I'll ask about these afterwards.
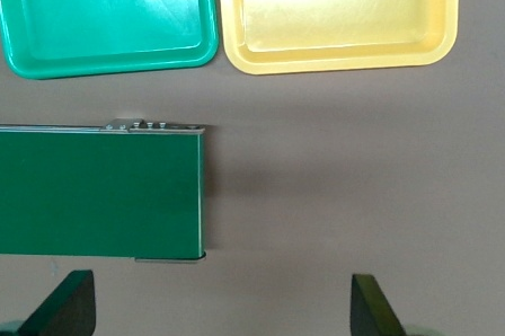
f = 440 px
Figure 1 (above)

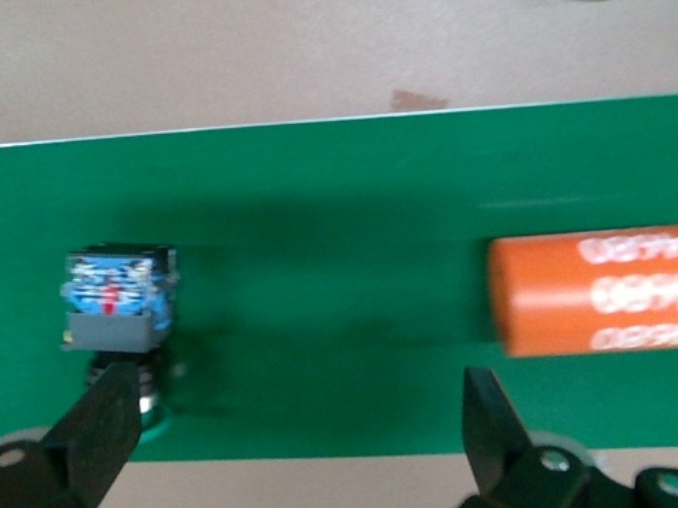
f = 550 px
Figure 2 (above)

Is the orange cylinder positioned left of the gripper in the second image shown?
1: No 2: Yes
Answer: 1: No
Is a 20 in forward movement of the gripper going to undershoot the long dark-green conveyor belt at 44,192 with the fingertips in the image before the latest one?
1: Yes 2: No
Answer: 2: No
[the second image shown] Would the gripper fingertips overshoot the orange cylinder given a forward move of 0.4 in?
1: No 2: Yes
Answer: 1: No
